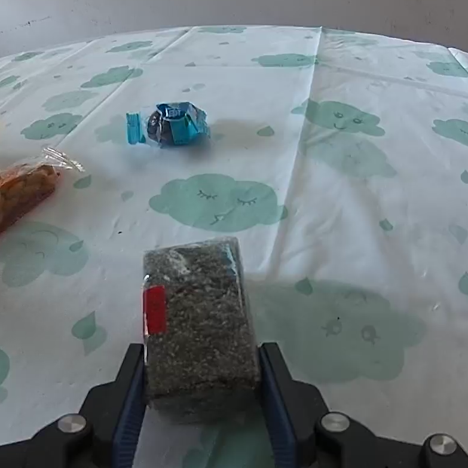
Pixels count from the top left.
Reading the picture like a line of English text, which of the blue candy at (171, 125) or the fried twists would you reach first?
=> the fried twists
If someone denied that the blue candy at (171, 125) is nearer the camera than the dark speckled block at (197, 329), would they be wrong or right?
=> right
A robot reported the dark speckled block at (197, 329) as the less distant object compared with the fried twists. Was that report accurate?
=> yes
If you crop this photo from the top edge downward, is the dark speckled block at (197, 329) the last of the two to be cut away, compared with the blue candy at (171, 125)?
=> yes
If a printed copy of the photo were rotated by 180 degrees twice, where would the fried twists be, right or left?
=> left
